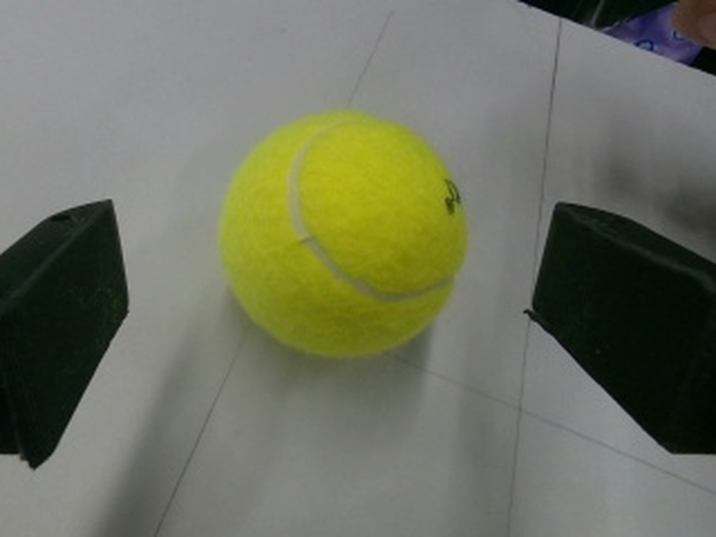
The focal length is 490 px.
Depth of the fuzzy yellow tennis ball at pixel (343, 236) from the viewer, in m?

0.106 m

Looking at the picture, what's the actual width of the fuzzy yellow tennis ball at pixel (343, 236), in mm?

60 mm

